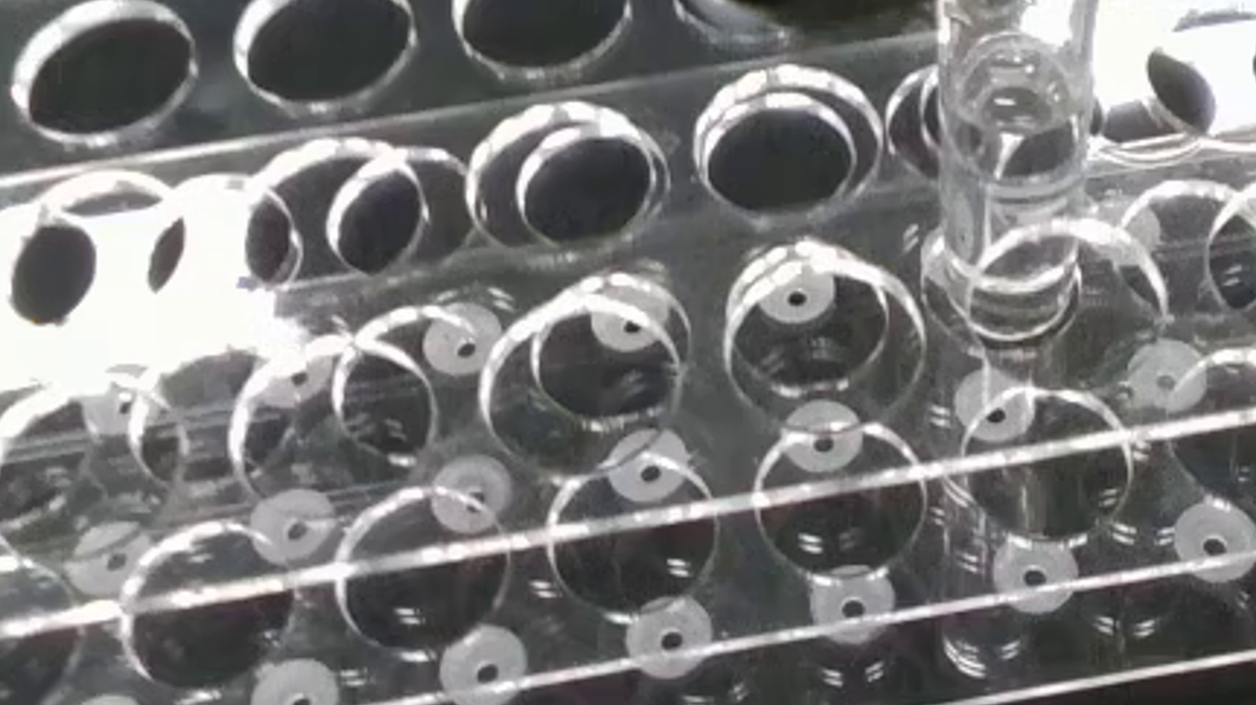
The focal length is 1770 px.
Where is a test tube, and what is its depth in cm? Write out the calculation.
Position in the image: (1018, 33)
Endpoints: (938, 121), (1093, 126)
Span in pixels = √((1093 - 938)² + (126 - 121)²) = 155 px
True span ≈ 1.5 cm
Depth = focal length · true span / span in pixels = 1770 · 1.5 / 155 = 17.1 cm
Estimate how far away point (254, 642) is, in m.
0.221
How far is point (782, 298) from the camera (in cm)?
25.4
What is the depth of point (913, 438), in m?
0.177
